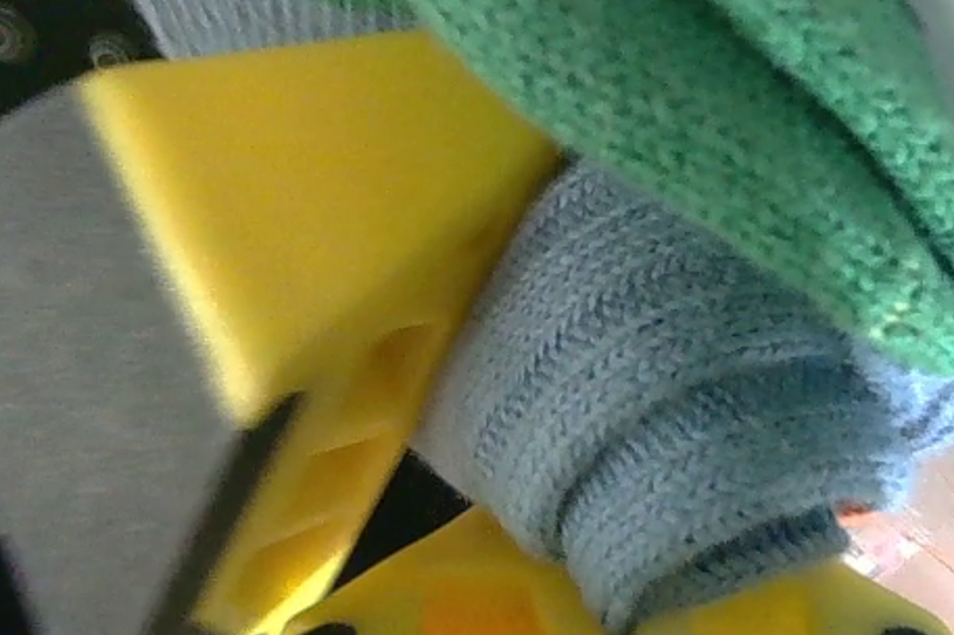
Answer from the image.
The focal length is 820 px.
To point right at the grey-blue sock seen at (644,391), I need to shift 0.1 inches to the right and 1.4 inches up.
